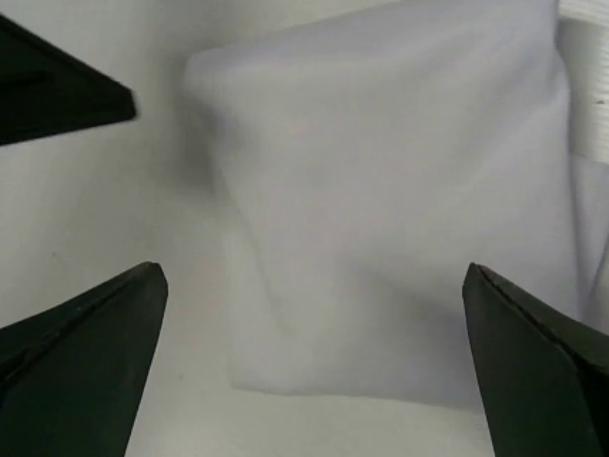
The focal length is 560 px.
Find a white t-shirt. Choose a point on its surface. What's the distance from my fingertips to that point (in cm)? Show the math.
Where the fingertips would meet: pixel (313, 278), depth ≈ 14.9 cm
White t-shirt: pixel (394, 223), depth ≈ 26.3 cm
Ahead = object depth - fingertip depth = 26.3 - 14.9 = 11.4 cm
Right of the fingertips ≈ 3.3 cm
Down from the fingertips ≈ -1.3 cm
Straight-line distance = √(ahead² + right² + down²) = √(11.4² + 3.3² + (-1.3)²) = 11.9 cm
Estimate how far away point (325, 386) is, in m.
0.293
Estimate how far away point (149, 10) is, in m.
0.426
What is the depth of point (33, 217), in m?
0.549
